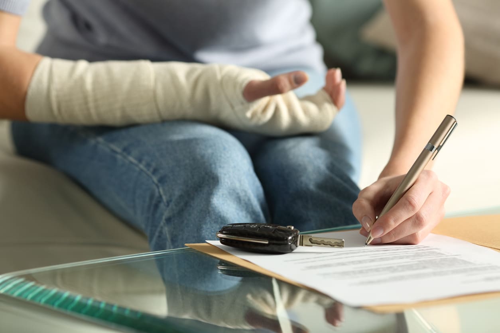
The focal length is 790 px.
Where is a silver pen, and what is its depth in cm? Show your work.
Location: (419, 165)
Opposite edges: (364, 244), (453, 118)
Span in the image = sqrt((453 - 364)^2 + (244 - 118)^2) = 154 px
Real span: about 12.7 cm
Depth = focal length * real span / span in the image = 790 * 12.7 / 154 = 65.1 cm
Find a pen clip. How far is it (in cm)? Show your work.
Location: (444, 140)
Opposite edges: (432, 159), (456, 122)
Span in the image = sqrt((456 - 432)^2 + (159 - 122)^2) = 44 px
Real span: about 3.7 cm
Depth = focal length * real span / span in the image = 790 * 3.7 / 44 = 66.4 cm
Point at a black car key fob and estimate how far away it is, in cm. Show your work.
Location: (269, 238)
Opposite edges: (216, 234), (343, 243)
Span in the image = sqrt((343 - 216)^2 + (243 - 234)^2) = 127 px
Real span: about 9.8 cm
Depth = focal length * real span / span in the image = 790 * 9.8 / 127 = 61.0 cm
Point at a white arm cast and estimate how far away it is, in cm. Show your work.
Location: (168, 97)
Opposite edges: (30, 85), (335, 110)
Span in the image = sqrt((335 - 30)^2 + (110 - 85)^2) = 306 px
Real span: about 33.0 cm
Depth = focal length * real span / span in the image = 790 * 33.0 / 306 = 85.2 cm
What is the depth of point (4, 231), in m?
0.925
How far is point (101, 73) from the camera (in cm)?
86.0
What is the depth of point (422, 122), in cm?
80.5
